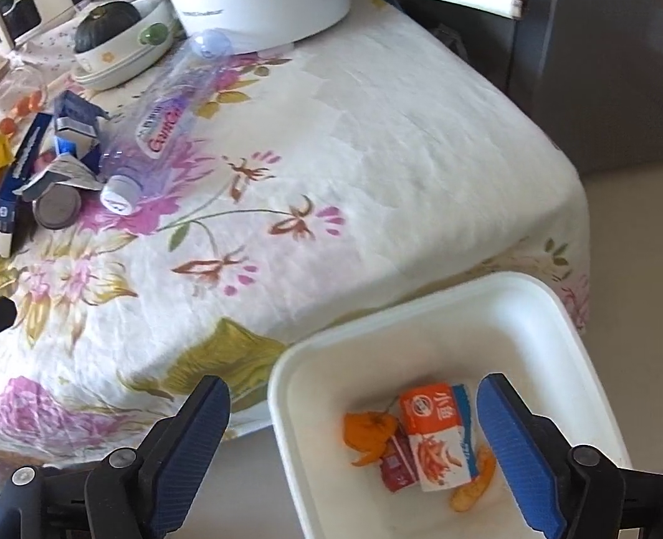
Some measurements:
Operator: What is the distance between the camera and point x=152, y=30? Round it.
Robot: 37 cm
Operator: depth of the orange-and-white snack packet located at x=439, y=432 relative to the white bin located at x=564, y=328, how much more
Round it.
Robot: 16 cm
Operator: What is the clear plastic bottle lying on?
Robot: A floral tablecloth
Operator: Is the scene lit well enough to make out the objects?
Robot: Yes, the scene is bright enough to make out the objects.
Operator: Find the real distance, not the image one, between the white bin located at x=564, y=328 and point x=45, y=444. Round it.
Robot: 49 cm
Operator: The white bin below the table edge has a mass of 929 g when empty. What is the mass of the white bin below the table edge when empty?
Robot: 929 g
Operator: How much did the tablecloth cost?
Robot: The photo can't show what the tablecloth cost.
